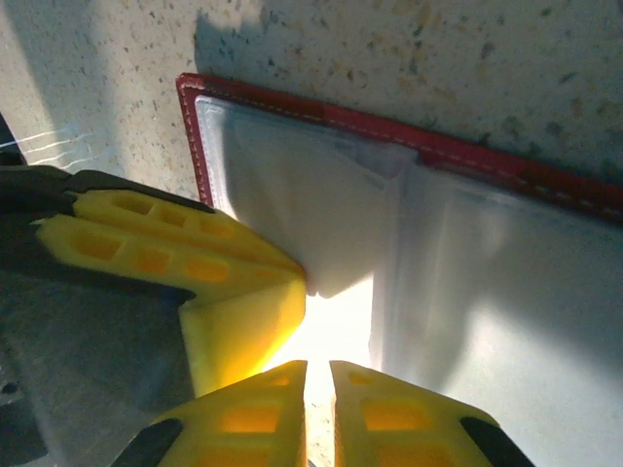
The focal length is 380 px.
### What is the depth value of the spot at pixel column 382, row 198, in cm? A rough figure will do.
8

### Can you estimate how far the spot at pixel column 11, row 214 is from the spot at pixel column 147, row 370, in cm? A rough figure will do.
5

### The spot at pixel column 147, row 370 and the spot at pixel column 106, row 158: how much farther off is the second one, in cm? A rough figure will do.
15

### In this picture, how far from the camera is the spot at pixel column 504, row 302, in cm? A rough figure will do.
7

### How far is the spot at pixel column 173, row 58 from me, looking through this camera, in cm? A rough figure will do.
12

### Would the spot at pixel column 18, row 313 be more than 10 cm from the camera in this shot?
nope

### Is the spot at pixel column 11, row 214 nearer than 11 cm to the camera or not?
yep

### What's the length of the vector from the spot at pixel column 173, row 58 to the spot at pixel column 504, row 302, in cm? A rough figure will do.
12

